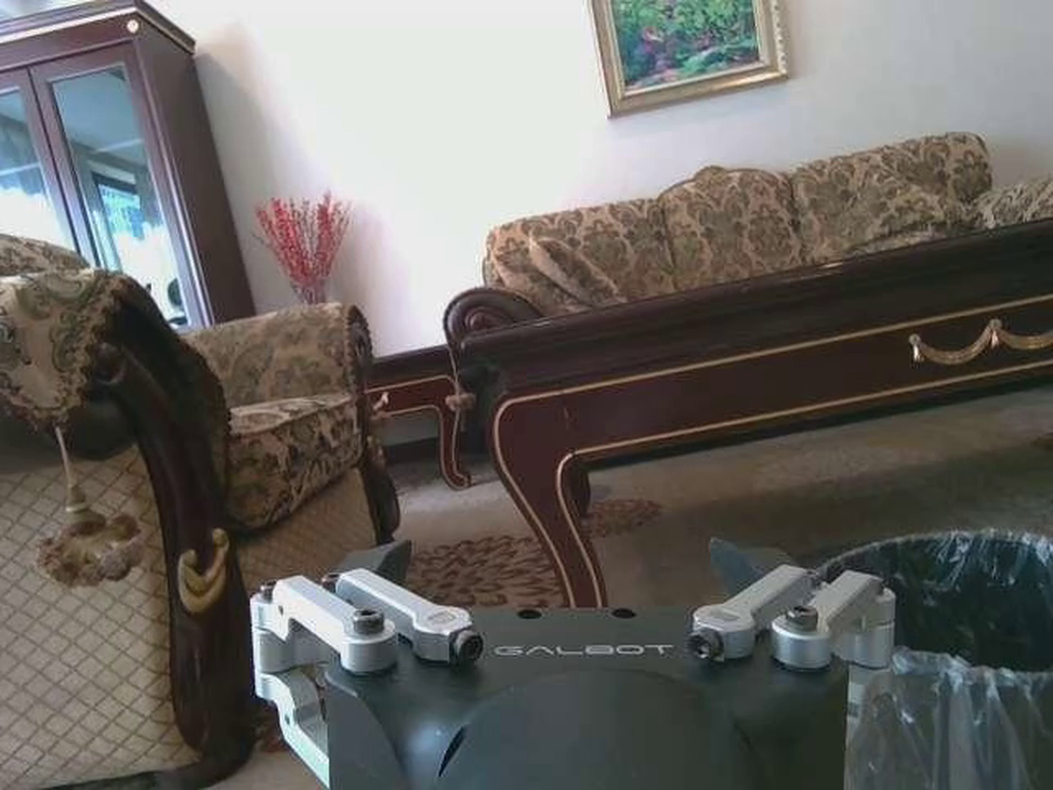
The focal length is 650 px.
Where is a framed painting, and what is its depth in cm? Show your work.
Position in the image: (667, 50)
Opposite edges: (600, 58), (780, 26)
Apparent size = √((780 − 600)² + (58 − 26)²) = 183 px
Real size ≈ 78.0 cm
Distance from the camera = focal length × real size / apparent size = 650 × 78.0 / 183 = 277.0 cm
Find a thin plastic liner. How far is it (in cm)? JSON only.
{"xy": [960, 716], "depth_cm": 36.8}
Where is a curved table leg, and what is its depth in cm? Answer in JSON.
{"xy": [543, 476], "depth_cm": 95.5}
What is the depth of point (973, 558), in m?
0.535
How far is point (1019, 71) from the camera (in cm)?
275.2
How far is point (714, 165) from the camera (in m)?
2.796
